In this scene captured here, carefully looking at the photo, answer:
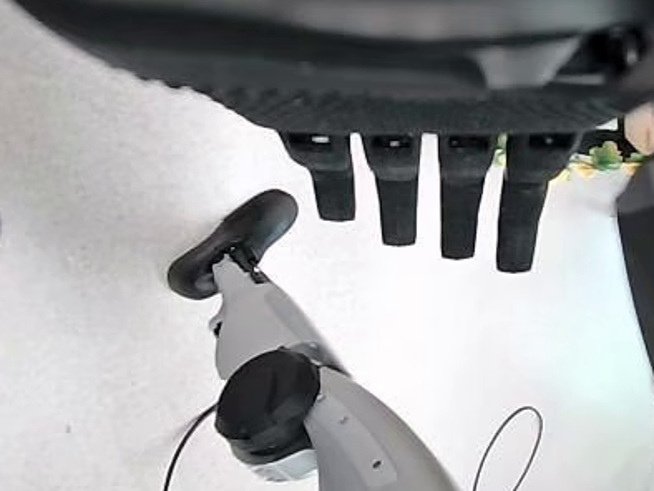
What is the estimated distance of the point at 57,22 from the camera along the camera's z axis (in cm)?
6.2

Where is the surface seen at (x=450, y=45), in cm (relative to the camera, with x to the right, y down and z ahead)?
(1.3, -2.2, 5.5)

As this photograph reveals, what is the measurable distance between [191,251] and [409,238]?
55.3 centimetres

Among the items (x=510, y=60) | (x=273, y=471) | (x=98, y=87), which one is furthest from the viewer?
(x=98, y=87)

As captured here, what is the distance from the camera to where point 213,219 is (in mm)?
692

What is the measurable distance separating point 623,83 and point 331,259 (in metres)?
0.717

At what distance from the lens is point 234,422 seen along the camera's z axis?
0.402 m

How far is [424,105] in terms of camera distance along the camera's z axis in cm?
6.9

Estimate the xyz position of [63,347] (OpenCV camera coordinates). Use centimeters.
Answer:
(-30.0, 12.1, 65.1)

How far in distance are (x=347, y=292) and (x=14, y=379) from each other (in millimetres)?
420

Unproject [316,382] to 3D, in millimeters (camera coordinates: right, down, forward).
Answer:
(-8, 104, 386)

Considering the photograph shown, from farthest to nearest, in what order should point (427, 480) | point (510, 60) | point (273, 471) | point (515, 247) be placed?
point (273, 471), point (427, 480), point (515, 247), point (510, 60)

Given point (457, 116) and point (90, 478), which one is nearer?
point (457, 116)

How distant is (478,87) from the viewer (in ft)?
0.199

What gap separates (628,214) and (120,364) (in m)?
0.693

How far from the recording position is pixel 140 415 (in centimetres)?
71.2

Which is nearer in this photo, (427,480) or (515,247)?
(515,247)

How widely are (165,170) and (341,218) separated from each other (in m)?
0.520

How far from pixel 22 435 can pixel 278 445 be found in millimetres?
419

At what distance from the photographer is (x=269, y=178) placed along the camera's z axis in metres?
0.711

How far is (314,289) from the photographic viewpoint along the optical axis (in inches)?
30.38

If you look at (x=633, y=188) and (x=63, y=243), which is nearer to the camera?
(x=633, y=188)

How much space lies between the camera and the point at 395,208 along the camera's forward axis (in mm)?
160
